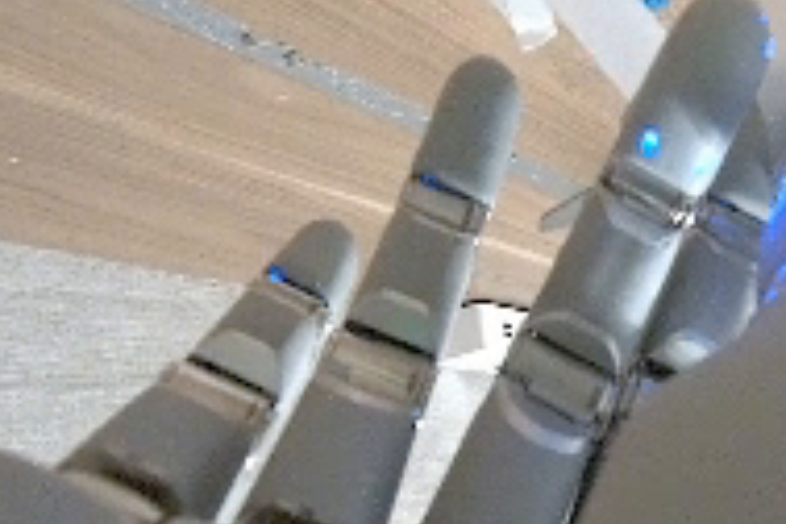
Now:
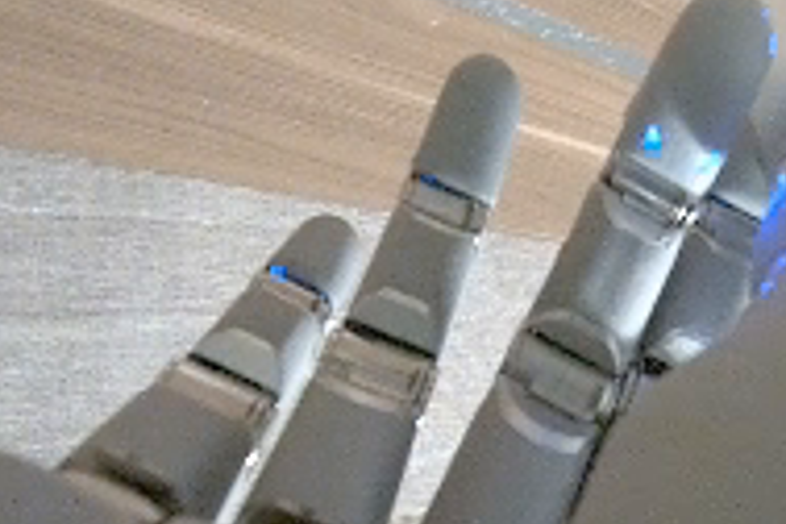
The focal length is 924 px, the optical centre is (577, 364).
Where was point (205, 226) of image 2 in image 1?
[7, 292]
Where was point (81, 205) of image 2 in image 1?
out of view
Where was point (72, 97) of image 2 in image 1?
out of view
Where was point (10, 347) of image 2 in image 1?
out of view
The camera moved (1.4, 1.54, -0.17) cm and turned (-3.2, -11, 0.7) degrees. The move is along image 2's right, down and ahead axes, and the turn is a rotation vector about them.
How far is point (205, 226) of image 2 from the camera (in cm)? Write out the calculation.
Same point in image 1: (7, 292)
Lens distortion: small, but non-square pixels can throw off triangulation
Estimated depth: about 61.9 cm
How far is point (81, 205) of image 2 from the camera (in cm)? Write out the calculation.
Same point in image 1: out of view, so can't triangulate
Estimated depth: about 56.1 cm
